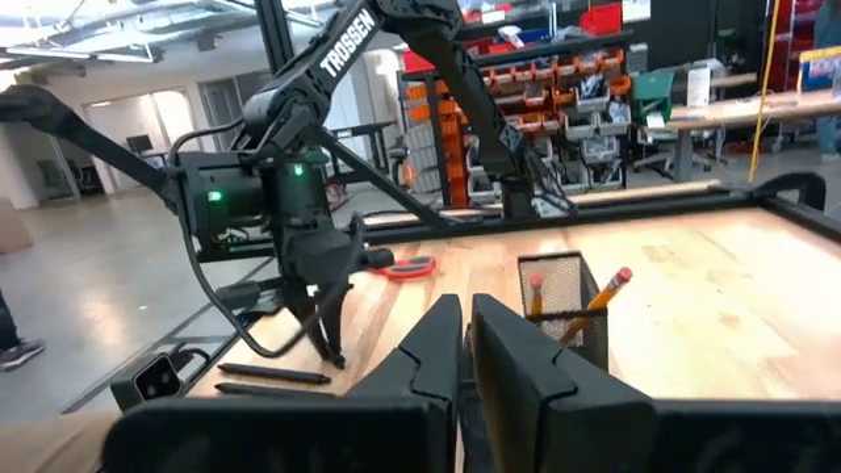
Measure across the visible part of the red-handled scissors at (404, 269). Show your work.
True span ≈ 7.9 cm
Opposite edges: (382, 273), (435, 264)
Span in pixels = √((435 - 382)² + (273 - 264)²) = 54 px
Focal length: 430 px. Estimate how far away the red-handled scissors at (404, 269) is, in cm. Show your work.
Depth = focal length × true span / span in pixels = 430 × 7.9 / 54 = 62.9 cm
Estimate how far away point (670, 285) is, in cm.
47.5
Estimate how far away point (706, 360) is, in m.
0.353
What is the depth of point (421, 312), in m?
0.513
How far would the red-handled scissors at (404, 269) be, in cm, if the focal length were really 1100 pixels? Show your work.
Depth = focal length × true span / span in pixels = 1100 × 7.9 / 54 = 160.9 cm
